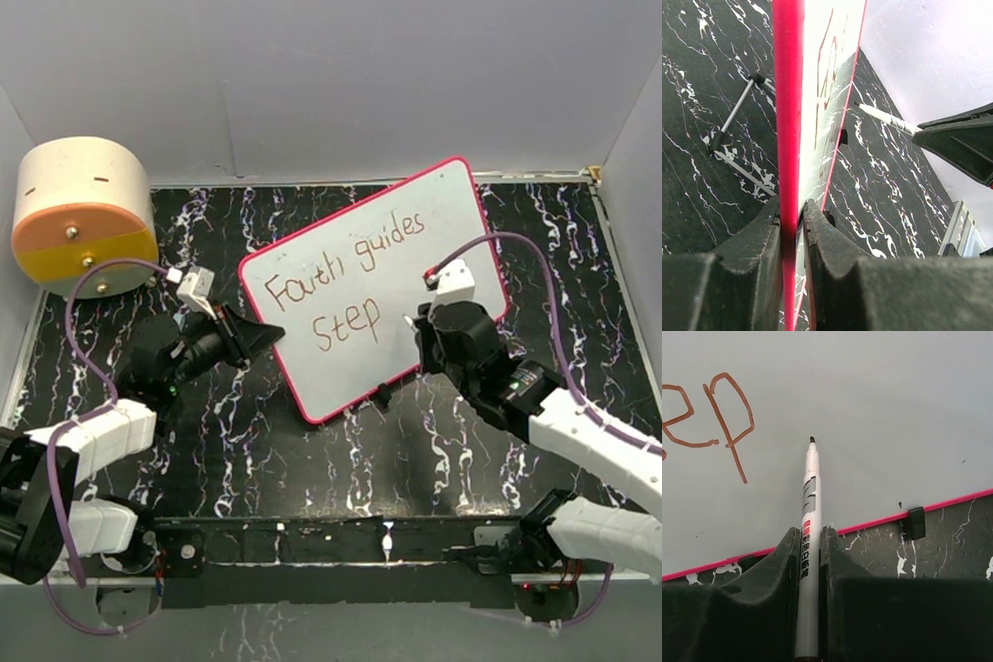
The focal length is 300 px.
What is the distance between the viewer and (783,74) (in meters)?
0.066

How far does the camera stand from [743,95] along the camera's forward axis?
1.162 ft

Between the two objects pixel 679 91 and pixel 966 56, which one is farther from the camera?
pixel 966 56

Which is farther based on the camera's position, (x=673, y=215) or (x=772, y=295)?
(x=673, y=215)

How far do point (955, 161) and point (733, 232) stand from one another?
0.743ft

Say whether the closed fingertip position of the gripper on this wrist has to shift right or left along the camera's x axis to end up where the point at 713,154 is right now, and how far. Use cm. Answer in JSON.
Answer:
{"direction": "left", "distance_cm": 9.9}

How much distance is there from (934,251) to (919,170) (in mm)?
186

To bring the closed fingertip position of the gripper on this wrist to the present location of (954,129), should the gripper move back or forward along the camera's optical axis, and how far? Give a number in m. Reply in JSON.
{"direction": "forward", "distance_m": 0.144}

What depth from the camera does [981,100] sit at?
68.5 centimetres

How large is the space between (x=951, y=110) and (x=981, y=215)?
0.900ft

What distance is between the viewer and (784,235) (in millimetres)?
112

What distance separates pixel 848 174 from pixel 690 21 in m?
0.298

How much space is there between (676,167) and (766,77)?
20.5 centimetres

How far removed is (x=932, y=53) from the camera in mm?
699

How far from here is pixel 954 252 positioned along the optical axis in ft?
2.055

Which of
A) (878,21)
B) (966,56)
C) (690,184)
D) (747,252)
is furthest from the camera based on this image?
(878,21)

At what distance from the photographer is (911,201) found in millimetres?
590

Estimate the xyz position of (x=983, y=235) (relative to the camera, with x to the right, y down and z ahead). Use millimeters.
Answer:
(392, 177, 789)

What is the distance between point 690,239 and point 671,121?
0.376 ft

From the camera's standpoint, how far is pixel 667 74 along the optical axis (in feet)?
0.959

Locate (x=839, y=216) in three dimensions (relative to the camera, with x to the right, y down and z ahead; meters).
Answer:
(0.015, 0.069, 0.408)

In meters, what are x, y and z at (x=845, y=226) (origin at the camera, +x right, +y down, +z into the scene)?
(0.024, 0.084, 0.407)

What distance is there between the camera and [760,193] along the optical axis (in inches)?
12.63

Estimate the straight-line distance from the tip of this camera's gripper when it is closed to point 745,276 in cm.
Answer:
10.2

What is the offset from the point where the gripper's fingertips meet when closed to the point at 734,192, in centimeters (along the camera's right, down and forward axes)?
(-7.7, 0.9, 14.7)

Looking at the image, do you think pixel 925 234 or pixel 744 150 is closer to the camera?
pixel 744 150

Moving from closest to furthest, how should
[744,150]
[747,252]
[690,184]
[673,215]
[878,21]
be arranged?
[747,252], [673,215], [690,184], [744,150], [878,21]
